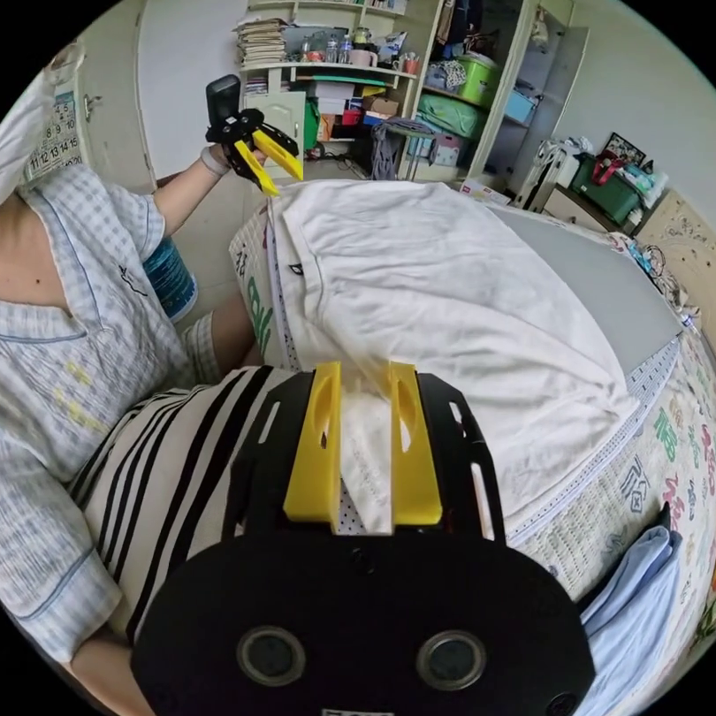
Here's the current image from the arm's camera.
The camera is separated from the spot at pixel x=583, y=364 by 25.3 cm.
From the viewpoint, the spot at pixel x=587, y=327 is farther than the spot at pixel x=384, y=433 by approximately 10.1 cm.
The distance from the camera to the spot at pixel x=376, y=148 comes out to 146.5 cm.
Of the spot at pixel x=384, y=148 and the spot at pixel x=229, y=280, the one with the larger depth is the spot at pixel x=384, y=148.
